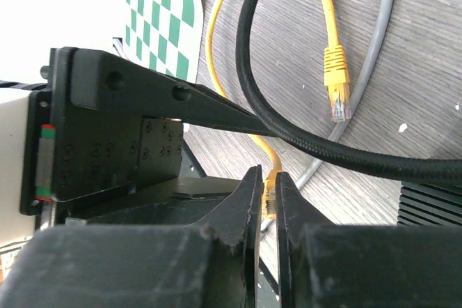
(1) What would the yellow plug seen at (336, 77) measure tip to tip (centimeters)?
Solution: Roughly 4.4 cm.
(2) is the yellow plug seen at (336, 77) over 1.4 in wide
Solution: No
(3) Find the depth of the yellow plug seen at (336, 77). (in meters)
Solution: Its depth is about 0.176 m.
